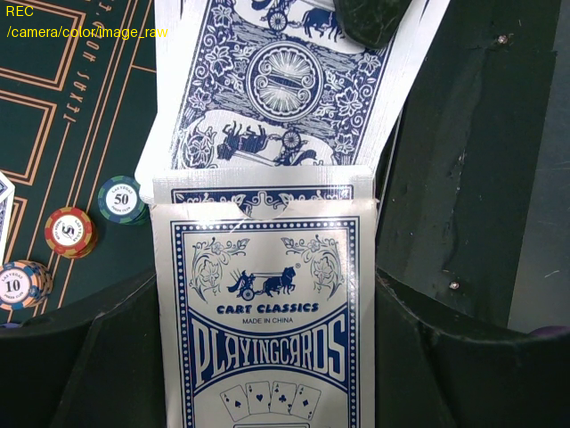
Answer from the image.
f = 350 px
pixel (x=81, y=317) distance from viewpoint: 73 mm
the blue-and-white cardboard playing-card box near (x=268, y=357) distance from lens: 102 mm
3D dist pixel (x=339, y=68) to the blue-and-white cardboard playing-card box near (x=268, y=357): 88 mm
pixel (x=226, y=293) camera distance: 102 mm
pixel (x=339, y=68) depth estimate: 104 mm
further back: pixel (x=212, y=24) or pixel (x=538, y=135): pixel (x=538, y=135)
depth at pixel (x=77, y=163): 319 mm
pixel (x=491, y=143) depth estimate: 331 mm
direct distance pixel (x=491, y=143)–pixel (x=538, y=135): 48 mm
